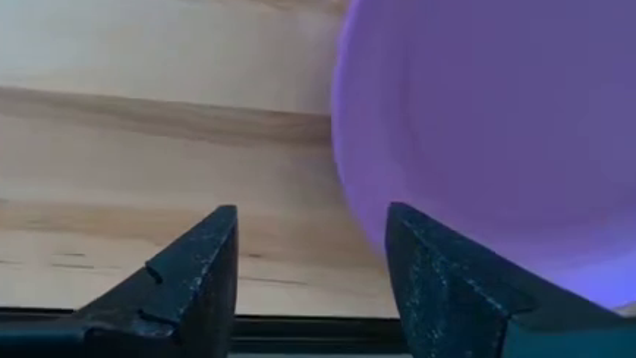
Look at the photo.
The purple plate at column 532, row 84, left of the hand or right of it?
right

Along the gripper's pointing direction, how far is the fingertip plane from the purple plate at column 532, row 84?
8.2 cm

